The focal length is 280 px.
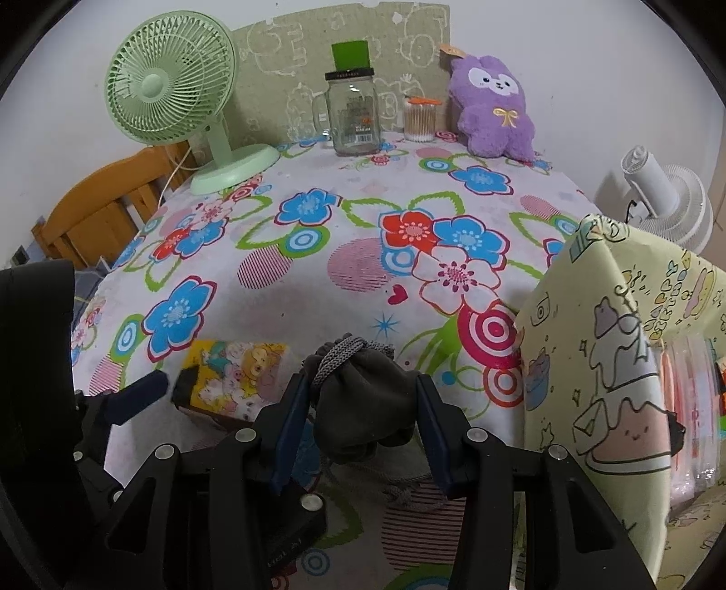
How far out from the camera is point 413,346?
0.567 ft

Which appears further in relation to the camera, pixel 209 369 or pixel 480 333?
pixel 480 333

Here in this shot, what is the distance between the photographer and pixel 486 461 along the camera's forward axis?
0.063 meters

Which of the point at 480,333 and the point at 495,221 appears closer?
the point at 480,333

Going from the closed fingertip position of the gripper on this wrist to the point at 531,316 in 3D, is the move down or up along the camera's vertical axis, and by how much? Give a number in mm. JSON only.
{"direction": "up", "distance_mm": 33}

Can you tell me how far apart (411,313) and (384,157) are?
29.4cm

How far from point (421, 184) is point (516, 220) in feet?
0.396

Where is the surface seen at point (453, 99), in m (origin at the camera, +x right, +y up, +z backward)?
(0.157, 0.359, -0.354)

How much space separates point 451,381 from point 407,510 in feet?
0.254

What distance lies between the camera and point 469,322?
0.178m

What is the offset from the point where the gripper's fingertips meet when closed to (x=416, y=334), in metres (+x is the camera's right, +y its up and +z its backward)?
(0.035, 0.021, -0.048)

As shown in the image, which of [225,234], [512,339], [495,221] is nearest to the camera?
[512,339]

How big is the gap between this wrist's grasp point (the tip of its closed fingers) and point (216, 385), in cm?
8.0

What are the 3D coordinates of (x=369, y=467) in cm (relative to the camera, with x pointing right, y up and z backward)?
(0.5, -8.1, -12.9)

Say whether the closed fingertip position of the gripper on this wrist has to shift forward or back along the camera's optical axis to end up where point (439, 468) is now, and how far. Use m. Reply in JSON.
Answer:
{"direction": "back", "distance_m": 0.057}

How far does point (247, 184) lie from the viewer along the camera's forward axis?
371 mm

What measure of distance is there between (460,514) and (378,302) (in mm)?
146

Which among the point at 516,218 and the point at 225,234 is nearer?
the point at 516,218

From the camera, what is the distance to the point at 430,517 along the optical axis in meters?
0.108

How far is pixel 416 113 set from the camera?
371mm

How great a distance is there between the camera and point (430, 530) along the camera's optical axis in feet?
0.340

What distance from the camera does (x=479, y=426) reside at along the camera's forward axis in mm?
135

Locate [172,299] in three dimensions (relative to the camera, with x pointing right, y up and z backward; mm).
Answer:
(-184, 11, -228)

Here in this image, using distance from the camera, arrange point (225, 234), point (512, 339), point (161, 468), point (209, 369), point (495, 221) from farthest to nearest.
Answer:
point (225, 234) > point (495, 221) > point (512, 339) > point (209, 369) > point (161, 468)

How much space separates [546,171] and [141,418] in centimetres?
58.3

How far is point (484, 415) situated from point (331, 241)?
189mm

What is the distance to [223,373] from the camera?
129 mm
